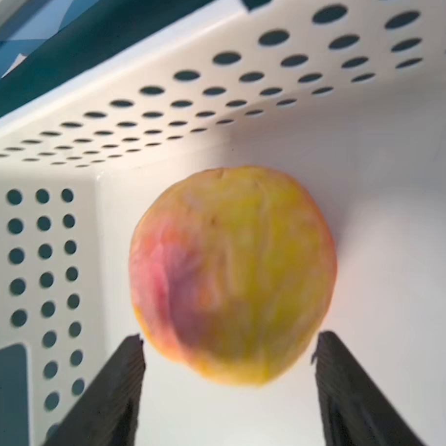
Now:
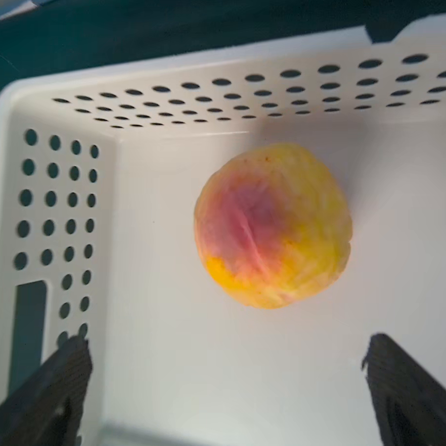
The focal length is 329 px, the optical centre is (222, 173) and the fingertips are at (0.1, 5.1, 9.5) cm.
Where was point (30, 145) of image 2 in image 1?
out of view
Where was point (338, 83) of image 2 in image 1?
[257, 71]
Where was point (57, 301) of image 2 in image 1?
[40, 362]
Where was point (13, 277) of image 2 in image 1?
out of view
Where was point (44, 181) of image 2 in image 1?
[6, 240]
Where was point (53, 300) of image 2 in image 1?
[33, 362]
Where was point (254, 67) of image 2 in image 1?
[139, 79]
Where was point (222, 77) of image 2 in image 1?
[117, 98]
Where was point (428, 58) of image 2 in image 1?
[349, 7]
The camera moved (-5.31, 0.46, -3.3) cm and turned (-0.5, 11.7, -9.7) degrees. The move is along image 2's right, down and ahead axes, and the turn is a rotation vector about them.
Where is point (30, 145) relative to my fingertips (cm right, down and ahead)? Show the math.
In image 1: out of view, so can't triangulate
Depth by eye ≈ 17.2 cm
Right of the camera ≈ -10.1 cm
Down from the camera ≈ -1.3 cm
From the fingertips = (right, down, depth) - fingertips = (-10.1, -1.3, 17.2) - (0.1, 5.1, 9.5) = (-10.2, -6.4, 7.7) cm
If I closed now, would that point be between the fingertips? no
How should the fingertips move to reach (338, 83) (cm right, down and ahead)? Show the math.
In image 1: (257, 71)
Lens distortion: small
Without the rotation = (257, 71) rotated by (0.5, -11.7, 9.7) degrees = (207, 70)
Disparity in x = 207 - 338 = -131 px
Pixels from centre = 207 - 222 = -15 px
Depth = (focal length * move right - pixels from centre * move ahead) / disparity = (329 * (-5.31) - (-15) * (-3.3)) / (-131) = (-1746.99 - 49.5) / (-131) = -1796.49 / (-131) = 13.7 cm
Right of the camera ≈ 4.8 cm
Down from the camera ≈ -3.5 cm
From the fingertips = (right, down, depth) - fingertips = (4.8, -3.5, 13.7) - (0.1, 5.1, 9.5) = (4.7, -8.6, 4.2) cm
If I closed now, would that point be between the fingertips? no
